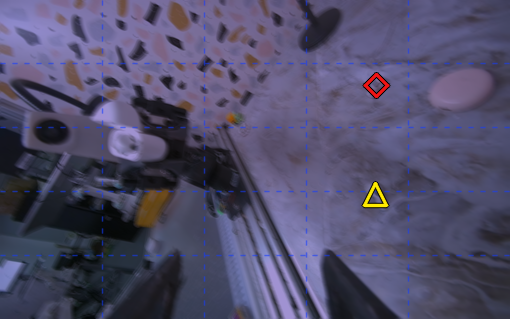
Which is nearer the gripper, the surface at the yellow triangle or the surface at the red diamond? Nearer: the surface at the yellow triangle
